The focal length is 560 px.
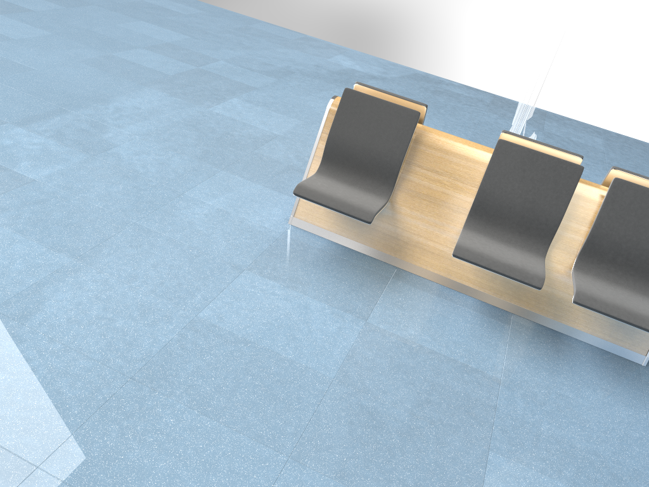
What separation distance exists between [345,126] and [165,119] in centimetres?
195

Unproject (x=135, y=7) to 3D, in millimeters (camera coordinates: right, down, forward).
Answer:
(-2610, -3257, 7753)

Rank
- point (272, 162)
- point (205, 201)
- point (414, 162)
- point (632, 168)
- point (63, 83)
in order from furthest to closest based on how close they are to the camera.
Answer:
point (632, 168) → point (63, 83) → point (272, 162) → point (205, 201) → point (414, 162)

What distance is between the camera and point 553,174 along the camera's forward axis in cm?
316

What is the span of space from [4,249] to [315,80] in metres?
4.52

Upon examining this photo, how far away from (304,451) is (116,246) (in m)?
1.59

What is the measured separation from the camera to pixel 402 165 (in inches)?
136

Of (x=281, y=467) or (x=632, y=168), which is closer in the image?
(x=281, y=467)

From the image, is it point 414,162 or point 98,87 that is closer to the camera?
point 414,162

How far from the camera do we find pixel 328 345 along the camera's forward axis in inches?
109

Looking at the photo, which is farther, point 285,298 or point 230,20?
point 230,20

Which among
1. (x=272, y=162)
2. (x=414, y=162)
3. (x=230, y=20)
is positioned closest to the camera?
(x=414, y=162)

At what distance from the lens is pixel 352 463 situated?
2.22 m

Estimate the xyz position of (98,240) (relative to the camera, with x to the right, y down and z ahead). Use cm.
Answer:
(-124, -2, 310)

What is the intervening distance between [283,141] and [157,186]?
1.43m

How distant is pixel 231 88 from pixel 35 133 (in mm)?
2209

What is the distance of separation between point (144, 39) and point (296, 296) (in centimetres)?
479

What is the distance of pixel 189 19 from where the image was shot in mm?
7809

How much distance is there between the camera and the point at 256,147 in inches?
182

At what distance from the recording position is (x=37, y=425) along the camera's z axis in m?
2.06

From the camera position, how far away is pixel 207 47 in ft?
22.4

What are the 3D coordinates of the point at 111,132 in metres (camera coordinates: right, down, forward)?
(-1.62, -0.85, 4.27)

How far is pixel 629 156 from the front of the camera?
22.2 feet
